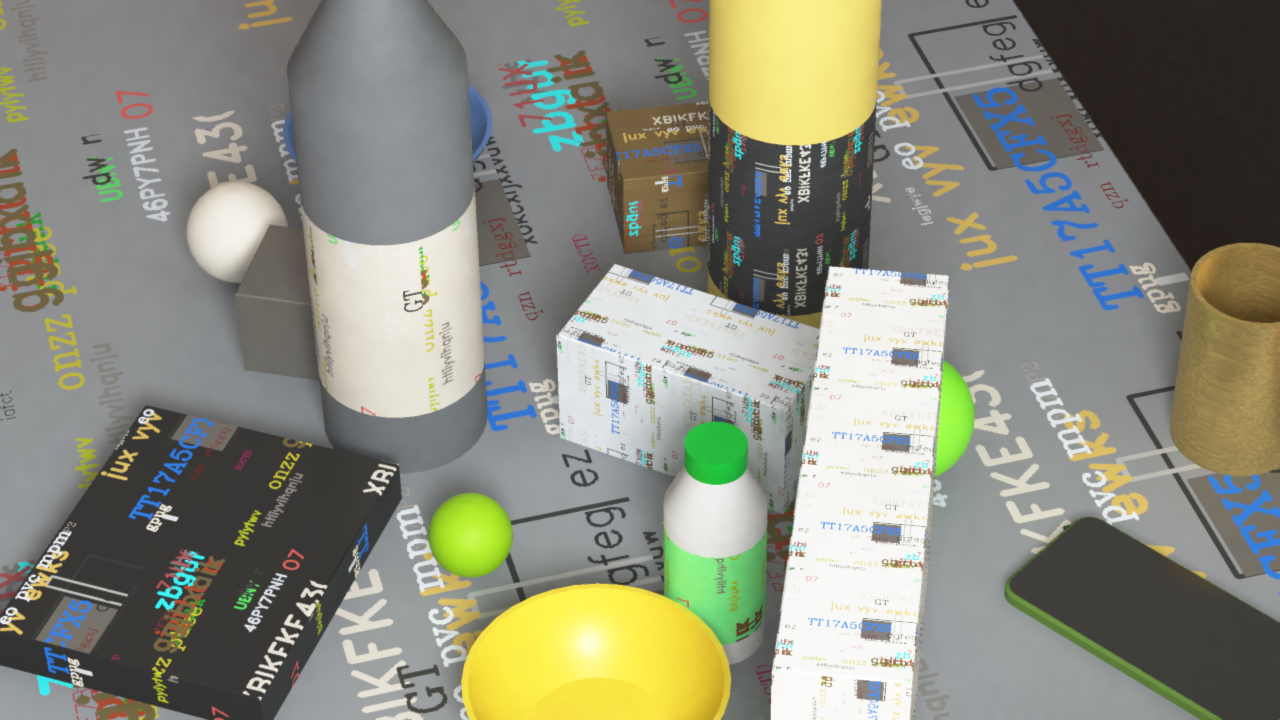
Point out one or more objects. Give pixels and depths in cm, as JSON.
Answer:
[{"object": "ball", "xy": [231, 228], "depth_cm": 169.3}]

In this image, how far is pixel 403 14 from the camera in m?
1.454

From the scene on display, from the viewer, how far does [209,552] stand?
1533mm

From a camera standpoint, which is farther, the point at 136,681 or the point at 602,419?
the point at 602,419

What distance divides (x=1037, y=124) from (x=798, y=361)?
34.4 centimetres

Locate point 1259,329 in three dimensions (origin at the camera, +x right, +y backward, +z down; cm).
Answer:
(31.2, -153.8, -1.5)

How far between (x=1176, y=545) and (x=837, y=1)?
0.329m

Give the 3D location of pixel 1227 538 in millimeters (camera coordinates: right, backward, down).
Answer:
(302, -1570, 92)

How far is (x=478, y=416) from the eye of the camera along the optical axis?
5.323 ft

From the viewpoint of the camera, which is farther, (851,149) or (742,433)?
(851,149)

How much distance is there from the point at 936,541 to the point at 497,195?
0.374 meters

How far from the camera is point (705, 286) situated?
67.93 inches

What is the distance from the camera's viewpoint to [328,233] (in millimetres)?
1517

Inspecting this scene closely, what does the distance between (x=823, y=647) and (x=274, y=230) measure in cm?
54.0

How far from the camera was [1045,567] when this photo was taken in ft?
5.066

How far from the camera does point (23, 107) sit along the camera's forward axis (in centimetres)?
185.9

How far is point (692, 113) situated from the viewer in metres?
1.758

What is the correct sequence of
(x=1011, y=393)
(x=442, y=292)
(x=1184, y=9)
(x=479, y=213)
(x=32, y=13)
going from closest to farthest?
1. (x=442, y=292)
2. (x=1011, y=393)
3. (x=479, y=213)
4. (x=32, y=13)
5. (x=1184, y=9)
